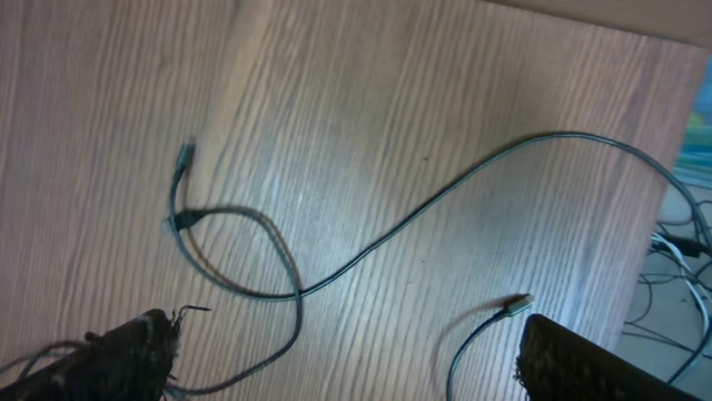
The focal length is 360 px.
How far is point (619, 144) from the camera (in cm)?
31.8
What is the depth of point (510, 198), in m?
0.332
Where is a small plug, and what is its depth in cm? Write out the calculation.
Location: (523, 301)
Endpoints: (505, 311), (533, 297)
Size in pixels = √((533 − 505)² + (311 − 297)²) = 31 px
Physical size ≈ 2.9 cm
Depth = focal length × physical size / size in pixels = 360 × 2.9 / 31 = 33.7 cm
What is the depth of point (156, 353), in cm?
8.7
